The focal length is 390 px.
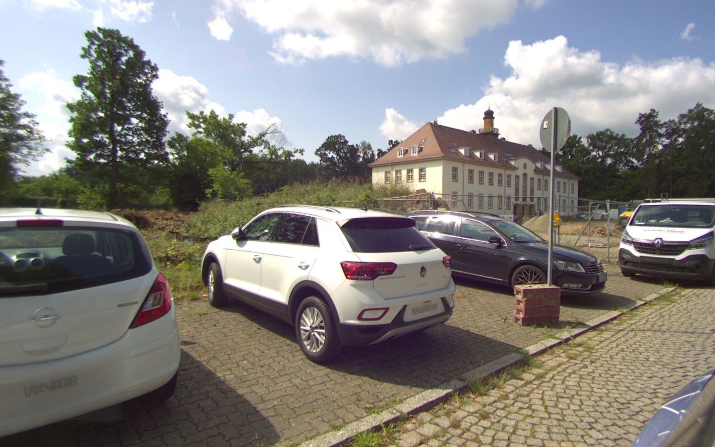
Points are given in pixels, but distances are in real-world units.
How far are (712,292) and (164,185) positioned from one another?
174ft

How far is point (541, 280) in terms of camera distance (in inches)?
270

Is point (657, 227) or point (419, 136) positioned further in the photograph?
point (419, 136)

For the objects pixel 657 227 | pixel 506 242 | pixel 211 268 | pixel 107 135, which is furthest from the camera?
pixel 107 135

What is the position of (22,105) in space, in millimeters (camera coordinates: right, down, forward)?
(-30777, -10433, 35966)

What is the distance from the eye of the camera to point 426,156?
59930 millimetres

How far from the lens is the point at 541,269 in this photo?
6.81 meters

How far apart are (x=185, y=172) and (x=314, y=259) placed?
52529mm

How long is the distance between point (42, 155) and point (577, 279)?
156ft

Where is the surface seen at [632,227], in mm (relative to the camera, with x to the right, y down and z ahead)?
(6960, 101, 9845)

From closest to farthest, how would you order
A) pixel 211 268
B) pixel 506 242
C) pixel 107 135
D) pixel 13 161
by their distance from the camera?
pixel 211 268
pixel 506 242
pixel 13 161
pixel 107 135

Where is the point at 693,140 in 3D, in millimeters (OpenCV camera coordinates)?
(65961, -15656, 75698)

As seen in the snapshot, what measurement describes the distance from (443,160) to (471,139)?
16.2 m

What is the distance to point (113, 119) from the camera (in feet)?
162

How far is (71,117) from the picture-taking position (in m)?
48.5

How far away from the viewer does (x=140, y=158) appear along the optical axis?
48.1m

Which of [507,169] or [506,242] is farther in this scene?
[507,169]

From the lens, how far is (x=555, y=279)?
666 centimetres

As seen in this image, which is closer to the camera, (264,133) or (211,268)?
(211,268)

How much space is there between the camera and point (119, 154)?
5087 cm

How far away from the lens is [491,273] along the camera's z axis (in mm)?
7509

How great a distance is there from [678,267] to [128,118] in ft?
171

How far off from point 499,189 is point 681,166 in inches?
1679
